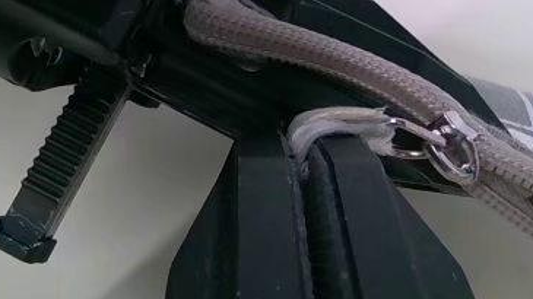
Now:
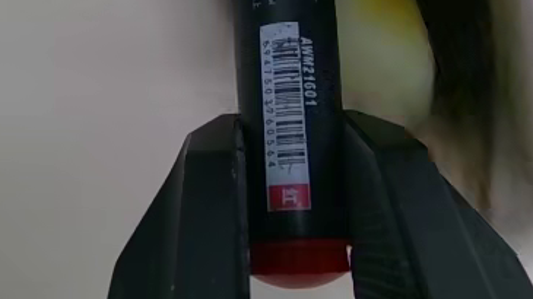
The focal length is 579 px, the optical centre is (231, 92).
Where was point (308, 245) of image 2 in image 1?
moved
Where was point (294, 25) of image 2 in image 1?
out of view
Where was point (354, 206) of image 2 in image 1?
on the gripper
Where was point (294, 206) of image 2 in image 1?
moved
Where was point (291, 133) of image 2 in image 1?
out of view
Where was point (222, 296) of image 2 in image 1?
on the gripper
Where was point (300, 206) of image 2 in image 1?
moved
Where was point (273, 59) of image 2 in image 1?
out of view
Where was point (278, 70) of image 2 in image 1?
out of view
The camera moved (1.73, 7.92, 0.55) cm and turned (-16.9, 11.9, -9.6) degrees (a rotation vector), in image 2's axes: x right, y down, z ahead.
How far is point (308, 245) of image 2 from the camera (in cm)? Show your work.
Same point in image 1: it moved, so can't triangulate
Depth ≈ 8.6 cm
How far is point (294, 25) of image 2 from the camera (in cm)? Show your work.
Same point in image 1: out of view, so can't triangulate
Depth ≈ 9.7 cm
